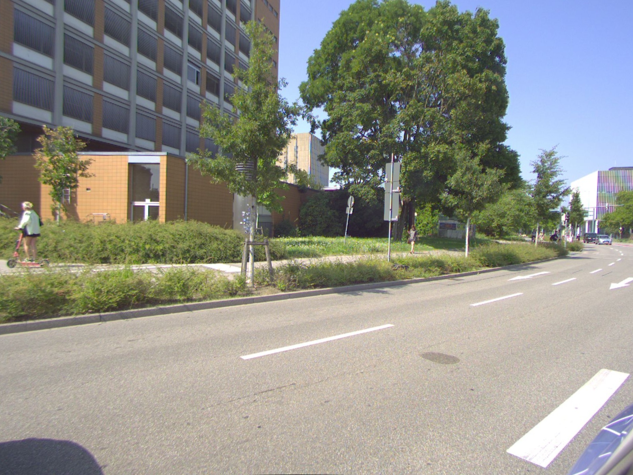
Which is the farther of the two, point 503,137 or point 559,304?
point 503,137

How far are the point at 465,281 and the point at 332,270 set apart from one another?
4.77m

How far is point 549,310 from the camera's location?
26.7 feet

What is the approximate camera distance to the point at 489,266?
1717 cm

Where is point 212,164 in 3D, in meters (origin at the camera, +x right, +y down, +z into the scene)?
(-2.37, -1.60, 8.81)

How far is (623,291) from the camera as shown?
11026 mm

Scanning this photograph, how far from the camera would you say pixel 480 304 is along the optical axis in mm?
8628

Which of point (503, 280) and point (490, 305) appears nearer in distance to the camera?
point (490, 305)

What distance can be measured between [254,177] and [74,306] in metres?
4.62

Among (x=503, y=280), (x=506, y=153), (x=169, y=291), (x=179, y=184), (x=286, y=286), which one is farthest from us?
(x=506, y=153)

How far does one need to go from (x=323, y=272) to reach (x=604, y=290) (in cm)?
782

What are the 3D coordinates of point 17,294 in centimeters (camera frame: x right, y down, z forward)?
(-462, 85, 588)

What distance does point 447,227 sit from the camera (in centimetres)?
4227

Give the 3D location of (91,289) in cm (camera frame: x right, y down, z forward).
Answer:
(-385, 85, 655)

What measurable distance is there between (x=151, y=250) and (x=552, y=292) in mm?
12392

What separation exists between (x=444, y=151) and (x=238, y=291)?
18655 mm

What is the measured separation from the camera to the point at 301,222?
121ft

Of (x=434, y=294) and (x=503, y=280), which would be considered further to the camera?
(x=503, y=280)

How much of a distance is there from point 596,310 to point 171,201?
63.5 feet

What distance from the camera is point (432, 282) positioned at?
12.4 meters

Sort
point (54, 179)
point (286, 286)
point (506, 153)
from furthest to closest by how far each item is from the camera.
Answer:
1. point (506, 153)
2. point (54, 179)
3. point (286, 286)

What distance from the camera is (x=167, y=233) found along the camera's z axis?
46.1 feet

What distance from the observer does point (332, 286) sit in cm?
1007
